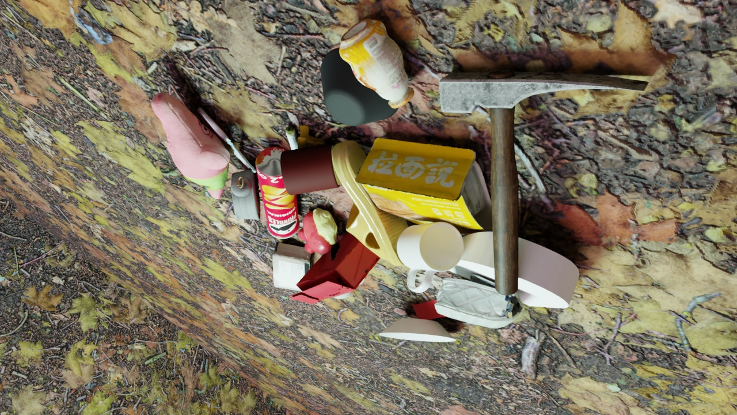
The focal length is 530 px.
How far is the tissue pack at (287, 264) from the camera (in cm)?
130.1
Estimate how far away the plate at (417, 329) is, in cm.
120.6
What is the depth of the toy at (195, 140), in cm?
97.5
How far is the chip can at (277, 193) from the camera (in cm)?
102.5
